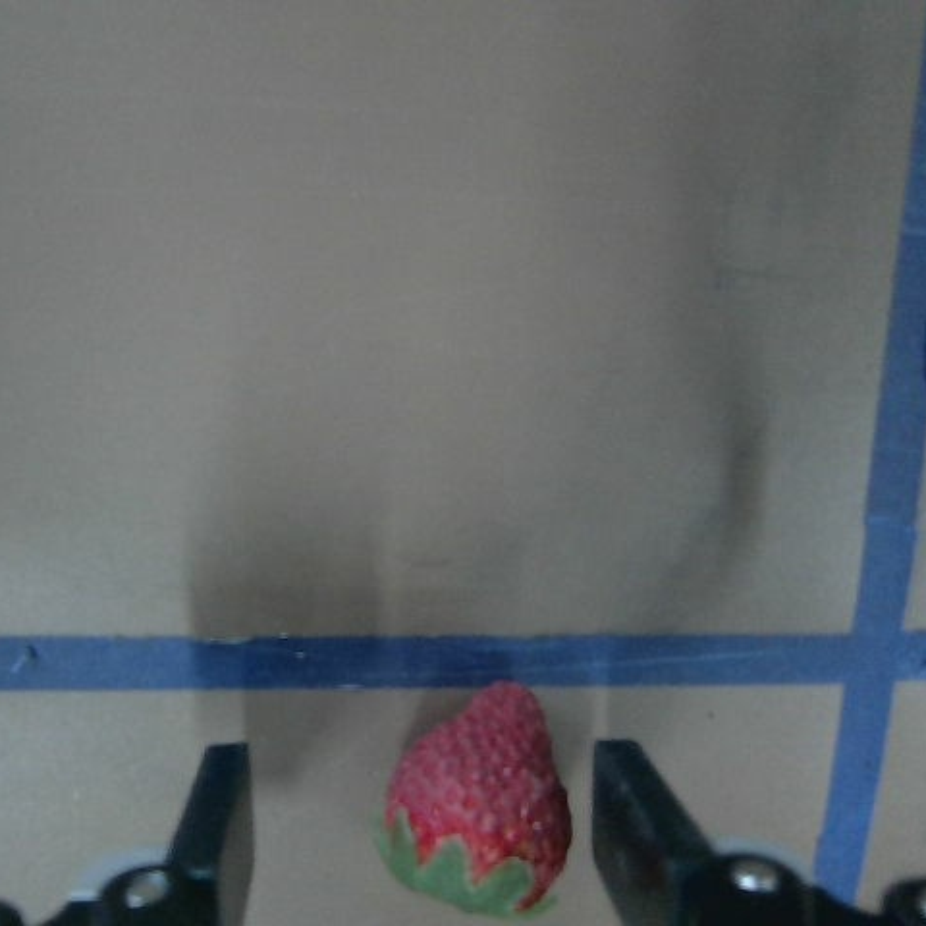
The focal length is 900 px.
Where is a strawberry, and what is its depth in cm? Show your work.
Position in the image: (475, 834)
Edge pixels: (398, 766), (570, 823)
Span in pixels = √((570 − 398)² + (823 − 766)²) = 181 px
True span ≈ 2.8 cm
Depth = focal length × true span / span in pixels = 900 × 2.8 / 181 = 13.9 cm
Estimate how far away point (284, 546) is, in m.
0.153
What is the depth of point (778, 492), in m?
0.159
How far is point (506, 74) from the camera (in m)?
0.143
